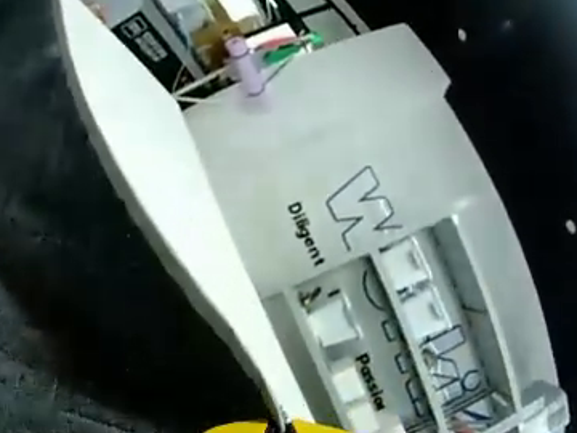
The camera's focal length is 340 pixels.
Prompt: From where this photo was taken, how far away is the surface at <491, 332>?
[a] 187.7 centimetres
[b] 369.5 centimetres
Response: a

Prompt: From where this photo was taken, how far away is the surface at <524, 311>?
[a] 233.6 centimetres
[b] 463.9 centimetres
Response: a

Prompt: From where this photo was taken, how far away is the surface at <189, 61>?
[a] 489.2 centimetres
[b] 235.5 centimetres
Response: b

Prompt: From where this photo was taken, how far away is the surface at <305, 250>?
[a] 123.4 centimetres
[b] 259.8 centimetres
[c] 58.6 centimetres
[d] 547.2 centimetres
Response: b

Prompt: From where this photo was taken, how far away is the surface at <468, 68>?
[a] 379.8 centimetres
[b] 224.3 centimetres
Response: b

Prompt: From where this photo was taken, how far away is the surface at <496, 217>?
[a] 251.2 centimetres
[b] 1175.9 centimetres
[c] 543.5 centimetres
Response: a

